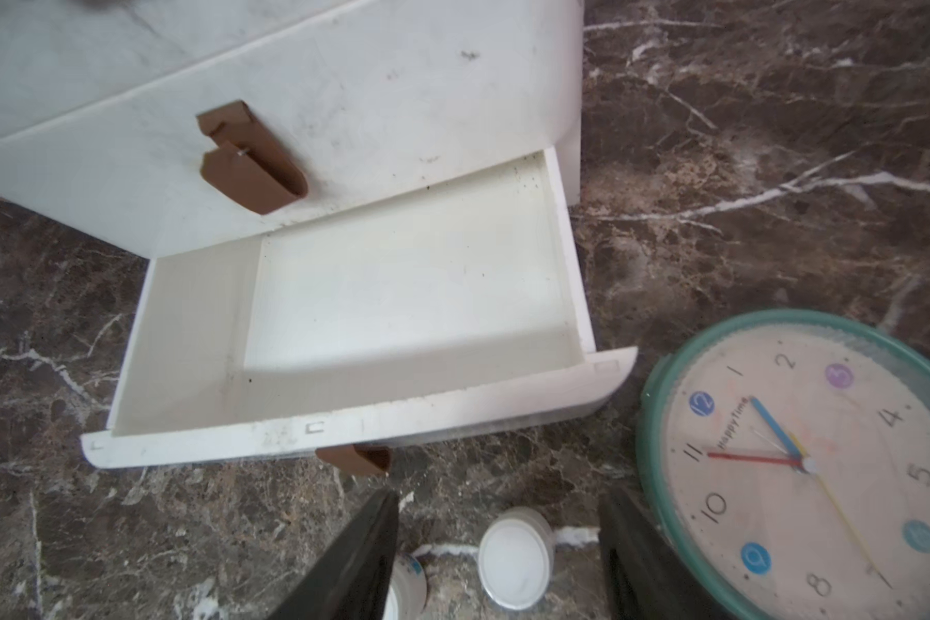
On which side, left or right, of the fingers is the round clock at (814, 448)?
Right.
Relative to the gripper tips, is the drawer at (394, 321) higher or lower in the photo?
Higher.
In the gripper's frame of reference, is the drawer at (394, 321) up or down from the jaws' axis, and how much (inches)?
0.9 in down.
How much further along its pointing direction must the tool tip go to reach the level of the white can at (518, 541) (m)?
0.034 m.
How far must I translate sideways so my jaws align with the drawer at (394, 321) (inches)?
2.7 in to the left.
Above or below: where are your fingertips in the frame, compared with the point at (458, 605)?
Above.
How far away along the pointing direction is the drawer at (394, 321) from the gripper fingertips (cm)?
14.3 cm.
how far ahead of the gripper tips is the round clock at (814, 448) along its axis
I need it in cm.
4.4 cm.
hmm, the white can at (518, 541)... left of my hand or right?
Right.
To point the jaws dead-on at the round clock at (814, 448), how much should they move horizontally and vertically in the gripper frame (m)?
0.134 m to the right, 0.025 m down.
